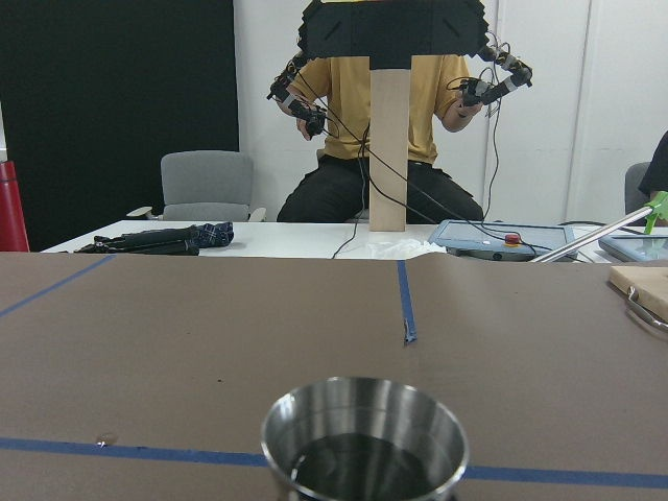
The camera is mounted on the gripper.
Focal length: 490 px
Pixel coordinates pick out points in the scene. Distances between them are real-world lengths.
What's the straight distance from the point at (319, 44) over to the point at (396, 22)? Just about 7.2 inches.
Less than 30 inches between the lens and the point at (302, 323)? Yes
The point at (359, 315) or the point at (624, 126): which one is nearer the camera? The closer one is the point at (359, 315).
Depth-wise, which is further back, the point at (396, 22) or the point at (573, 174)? The point at (573, 174) lies farther out.
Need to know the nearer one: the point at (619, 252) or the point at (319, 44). It's the point at (619, 252).
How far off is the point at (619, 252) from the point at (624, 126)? They're about 68.5 inches apart.
